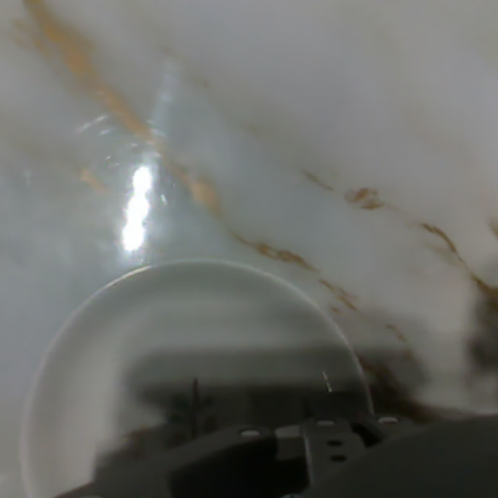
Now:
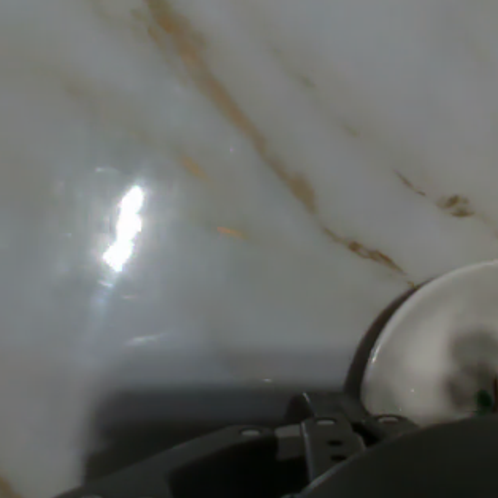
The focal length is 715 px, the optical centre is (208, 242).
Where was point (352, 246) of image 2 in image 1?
[261, 248]
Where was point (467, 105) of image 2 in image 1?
[372, 93]
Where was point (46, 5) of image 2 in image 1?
out of view
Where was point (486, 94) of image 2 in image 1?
[391, 79]
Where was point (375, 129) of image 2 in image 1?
[277, 125]
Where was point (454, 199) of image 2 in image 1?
[363, 192]
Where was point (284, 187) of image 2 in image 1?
[186, 193]
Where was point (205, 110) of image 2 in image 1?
[98, 119]
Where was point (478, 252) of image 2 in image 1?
[390, 245]
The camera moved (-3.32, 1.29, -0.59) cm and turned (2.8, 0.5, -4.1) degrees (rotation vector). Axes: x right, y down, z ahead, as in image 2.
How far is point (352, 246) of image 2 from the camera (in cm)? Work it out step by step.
In image 1: (261, 248)
Lens distortion: small
Corrected for the turn = (261, 248) rotated by (-2.8, -0.5, 4.1) degrees = (253, 287)
Shift in x = 253 − 352 = -99 px
Pixels from centre = 253 − 208 = 45 px
Depth = (focal length × move right − pixels from centre × move ahead) ÷ shift = (715 × (-3.32) − 45 × (-0.59)) ÷ (-99) = (-2373.8 − (-26.55)) ÷ (-99) = -2347.25 ÷ (-99) = 23.7 cm
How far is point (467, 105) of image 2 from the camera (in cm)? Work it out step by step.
In image 1: (372, 93)
Lens distortion: small
Corrected for the turn = (372, 93) rotated by (-2.8, -0.5, 4.1) degrees = (373, 141)
Shift in x = 373 − 467 = -94 px
Pixels from centre = 373 − 208 = 165 px
Depth = (focal length × move right − pixels from centre × move ahead) ÷ shift = (715 × (-3.32) − 165 × (-0.59)) ÷ (-94) = (-2373.8 − (-97.35)) ÷ (-94) = -2276.45 ÷ (-94) = 24.2 cm
